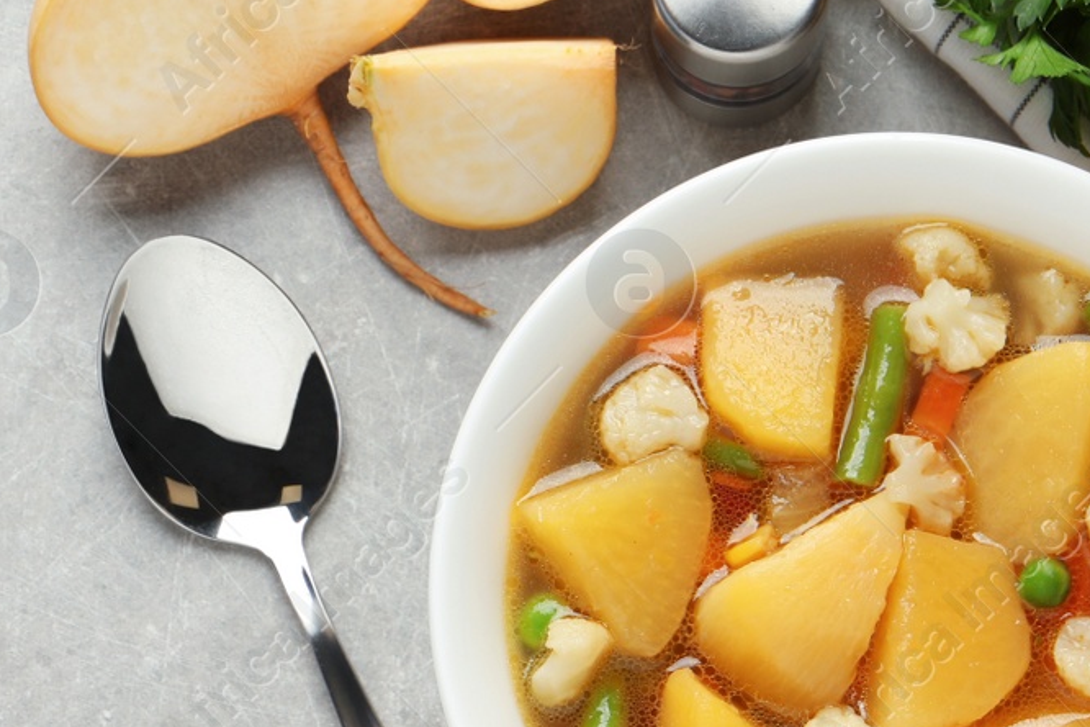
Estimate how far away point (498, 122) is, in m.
0.908
